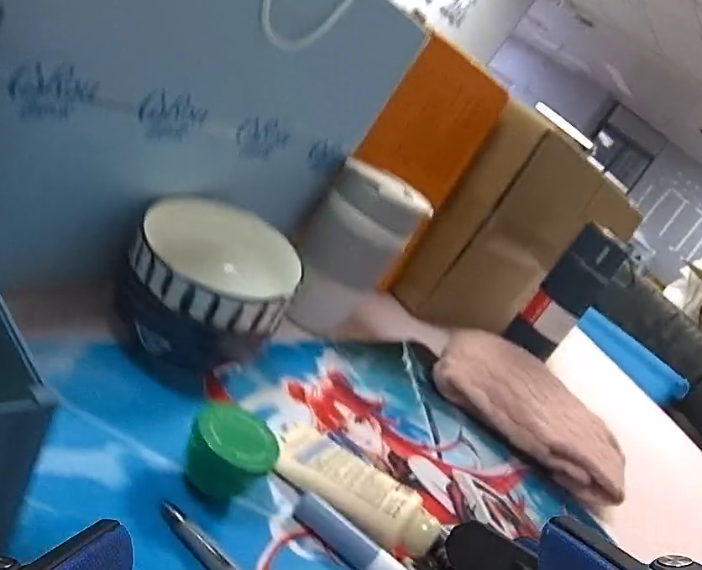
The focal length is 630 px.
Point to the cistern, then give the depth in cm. No cistern in view, so I can't say.
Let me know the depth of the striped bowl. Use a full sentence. The distance between the lens and the striped bowl is 35.2 cm.
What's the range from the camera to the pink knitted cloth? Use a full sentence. The distance from the camera to the pink knitted cloth comes out to 57.7 cm.
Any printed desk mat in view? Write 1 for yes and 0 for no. 1
